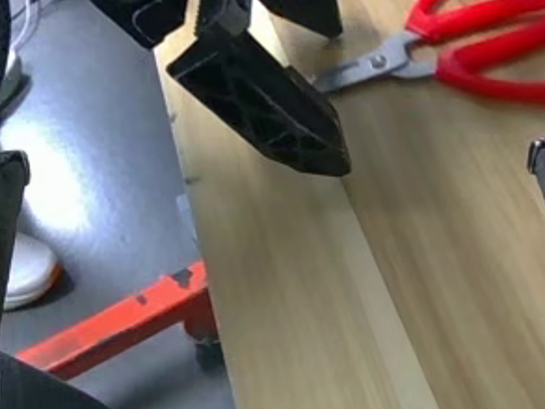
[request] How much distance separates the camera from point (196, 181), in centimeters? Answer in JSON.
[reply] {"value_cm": 27.2}
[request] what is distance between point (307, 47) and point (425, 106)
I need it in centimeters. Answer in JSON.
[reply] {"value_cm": 5.9}
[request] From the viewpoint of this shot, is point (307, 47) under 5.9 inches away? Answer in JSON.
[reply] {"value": false}
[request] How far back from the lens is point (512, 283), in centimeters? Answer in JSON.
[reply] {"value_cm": 23.4}
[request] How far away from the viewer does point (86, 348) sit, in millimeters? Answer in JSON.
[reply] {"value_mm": 968}
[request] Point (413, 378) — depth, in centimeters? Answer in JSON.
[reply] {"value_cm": 22.0}
